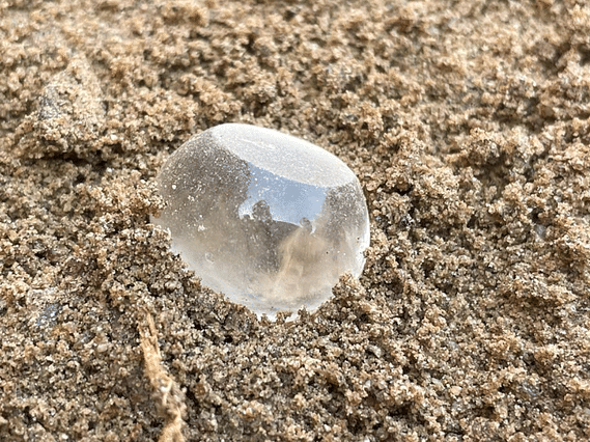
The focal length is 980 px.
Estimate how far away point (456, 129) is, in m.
0.111
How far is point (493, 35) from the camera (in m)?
0.118
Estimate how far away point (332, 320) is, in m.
0.096
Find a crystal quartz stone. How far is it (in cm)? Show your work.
Location: (264, 217)
Opposite edges: (165, 165), (362, 267)
Apparent size = √((362 - 165)² + (267 - 165)²) = 222 px
Physical size ≈ 2.2 cm
Depth = focal length × physical size / apparent size = 980 × 2.2 / 222 = 9.7 cm
